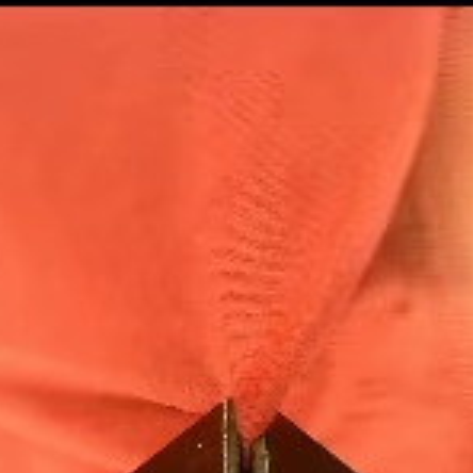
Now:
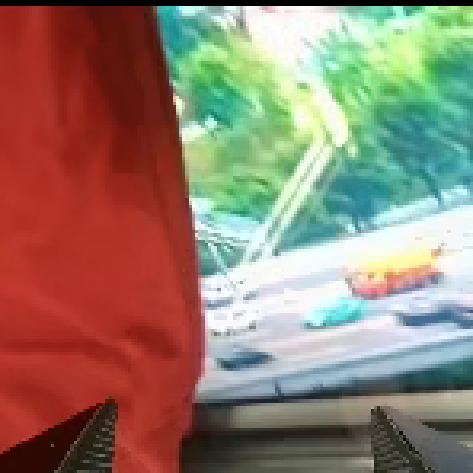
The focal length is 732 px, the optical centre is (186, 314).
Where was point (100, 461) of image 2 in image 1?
on the gripper
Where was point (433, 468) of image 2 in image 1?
on the gripper
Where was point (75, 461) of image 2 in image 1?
on the gripper
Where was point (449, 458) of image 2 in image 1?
on the gripper
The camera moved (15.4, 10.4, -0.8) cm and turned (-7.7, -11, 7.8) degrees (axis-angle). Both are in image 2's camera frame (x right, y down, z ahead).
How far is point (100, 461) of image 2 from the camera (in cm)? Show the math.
In image 1: it moves with the camera, so can't triangulate
Depth by eye ≈ 15.3 cm
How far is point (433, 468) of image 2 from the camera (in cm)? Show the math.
In image 1: it moves with the camera, so can't triangulate
Depth by eye ≈ 12.8 cm
